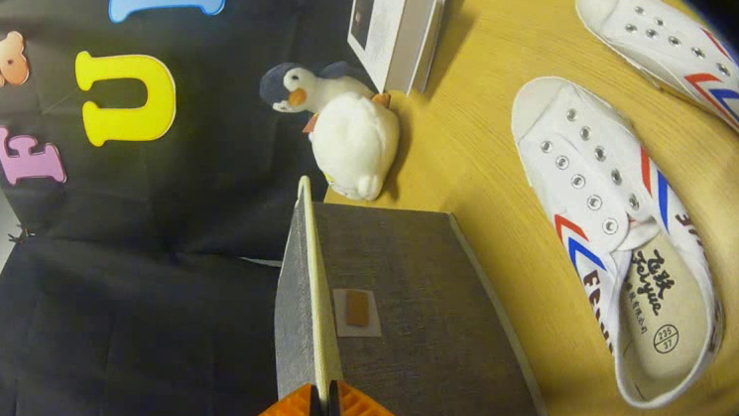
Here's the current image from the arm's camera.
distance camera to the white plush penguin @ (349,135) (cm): 46.1
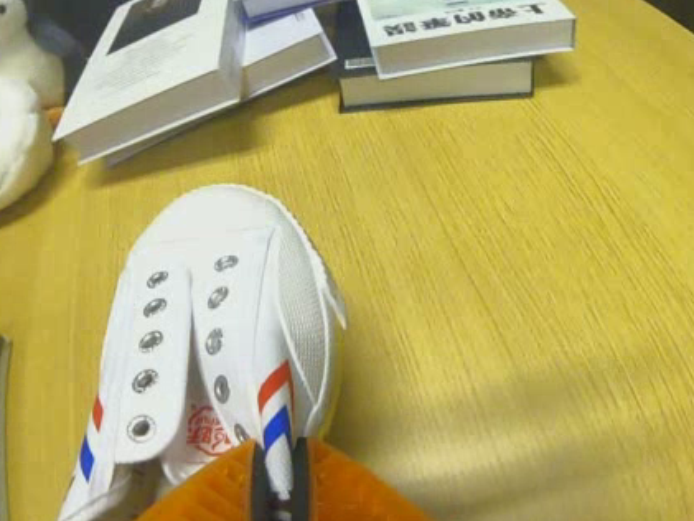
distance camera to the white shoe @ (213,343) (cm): 15.7
